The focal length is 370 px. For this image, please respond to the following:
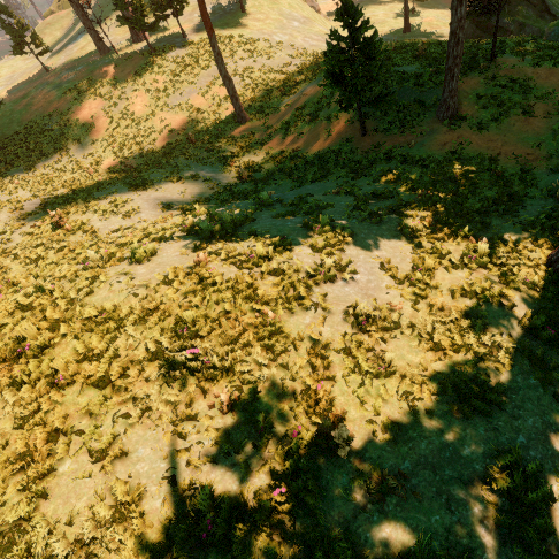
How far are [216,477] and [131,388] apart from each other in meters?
2.02

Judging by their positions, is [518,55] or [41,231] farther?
[518,55]

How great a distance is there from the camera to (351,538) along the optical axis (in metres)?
4.85

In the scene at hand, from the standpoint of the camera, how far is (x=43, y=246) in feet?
48.1

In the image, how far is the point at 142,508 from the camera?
5050 millimetres

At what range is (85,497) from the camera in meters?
5.22

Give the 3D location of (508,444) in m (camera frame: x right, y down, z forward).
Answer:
(3.37, 2.39, 5.45)

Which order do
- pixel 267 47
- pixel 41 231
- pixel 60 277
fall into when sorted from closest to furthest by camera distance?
pixel 60 277, pixel 41 231, pixel 267 47

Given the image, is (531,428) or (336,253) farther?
(336,253)

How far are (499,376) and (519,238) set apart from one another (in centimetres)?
502

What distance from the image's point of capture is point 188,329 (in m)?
6.82

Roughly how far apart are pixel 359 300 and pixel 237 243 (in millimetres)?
3330

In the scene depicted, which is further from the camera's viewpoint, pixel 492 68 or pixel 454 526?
pixel 492 68

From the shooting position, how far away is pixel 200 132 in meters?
26.9

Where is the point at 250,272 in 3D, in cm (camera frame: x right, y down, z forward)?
(-61, -19, 796)

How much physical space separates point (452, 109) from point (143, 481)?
689 inches

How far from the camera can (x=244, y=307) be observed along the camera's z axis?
7195mm

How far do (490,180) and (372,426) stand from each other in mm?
10880

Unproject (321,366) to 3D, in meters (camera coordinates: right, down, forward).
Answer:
(0.77, 1.53, 6.70)

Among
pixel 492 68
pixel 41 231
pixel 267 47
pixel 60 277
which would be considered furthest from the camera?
pixel 267 47

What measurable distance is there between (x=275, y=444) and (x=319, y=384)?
1154 millimetres

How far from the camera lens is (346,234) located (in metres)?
9.37

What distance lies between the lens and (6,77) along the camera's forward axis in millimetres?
43780
